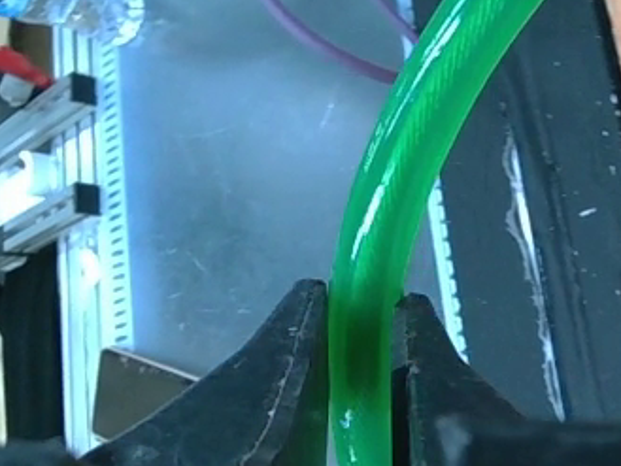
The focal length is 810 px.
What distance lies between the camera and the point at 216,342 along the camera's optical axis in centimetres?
62.9

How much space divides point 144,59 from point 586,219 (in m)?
0.471

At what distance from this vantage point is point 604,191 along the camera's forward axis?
1.311 feet

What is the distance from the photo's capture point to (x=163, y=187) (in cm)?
70.1

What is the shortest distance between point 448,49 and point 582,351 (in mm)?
317

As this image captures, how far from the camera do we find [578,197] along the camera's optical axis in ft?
1.345

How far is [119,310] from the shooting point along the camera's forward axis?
734mm

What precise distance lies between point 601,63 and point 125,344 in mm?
479

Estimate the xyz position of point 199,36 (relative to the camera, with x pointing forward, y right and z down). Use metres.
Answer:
(0.683, -0.091, -0.164)

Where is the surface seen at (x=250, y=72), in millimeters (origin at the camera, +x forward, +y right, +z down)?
(627, -44, -124)

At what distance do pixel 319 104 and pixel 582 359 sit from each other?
0.850 feet

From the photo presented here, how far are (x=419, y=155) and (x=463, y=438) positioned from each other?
0.304 ft

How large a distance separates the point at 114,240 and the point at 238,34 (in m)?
0.230

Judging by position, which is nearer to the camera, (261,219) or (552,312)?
(552,312)

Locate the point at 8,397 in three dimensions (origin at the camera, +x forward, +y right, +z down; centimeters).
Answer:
(93.3, -32.7, 17.9)

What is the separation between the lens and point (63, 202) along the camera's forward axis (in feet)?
2.538

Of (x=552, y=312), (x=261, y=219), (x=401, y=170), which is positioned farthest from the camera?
(x=261, y=219)

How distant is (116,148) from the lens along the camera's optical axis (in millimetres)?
767

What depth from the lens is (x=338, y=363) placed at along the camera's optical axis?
0.340ft

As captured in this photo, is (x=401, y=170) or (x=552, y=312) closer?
(x=401, y=170)

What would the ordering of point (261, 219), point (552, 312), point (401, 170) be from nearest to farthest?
point (401, 170) → point (552, 312) → point (261, 219)

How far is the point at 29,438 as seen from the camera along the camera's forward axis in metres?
0.887
